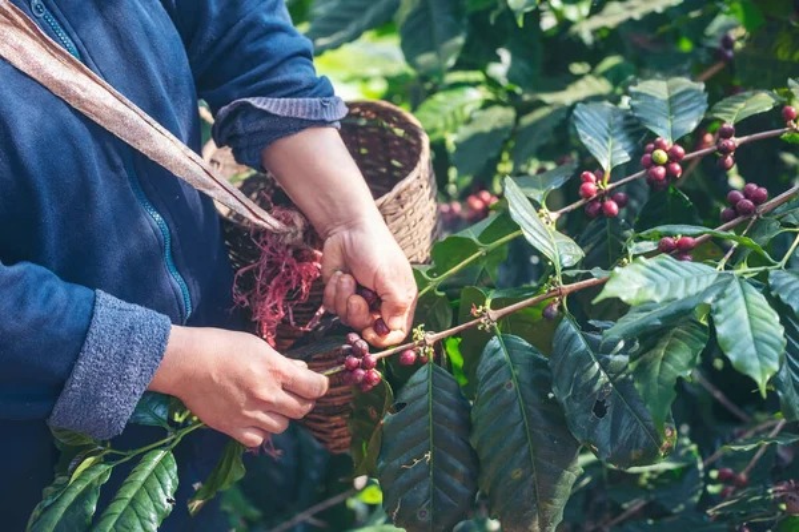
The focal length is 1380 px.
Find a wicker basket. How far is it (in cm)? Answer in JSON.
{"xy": [396, 202], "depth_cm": 128.1}
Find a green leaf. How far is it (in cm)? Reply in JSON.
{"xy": [603, 399], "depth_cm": 110.5}
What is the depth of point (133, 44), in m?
1.157
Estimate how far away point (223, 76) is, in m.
1.281
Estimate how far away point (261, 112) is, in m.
1.244
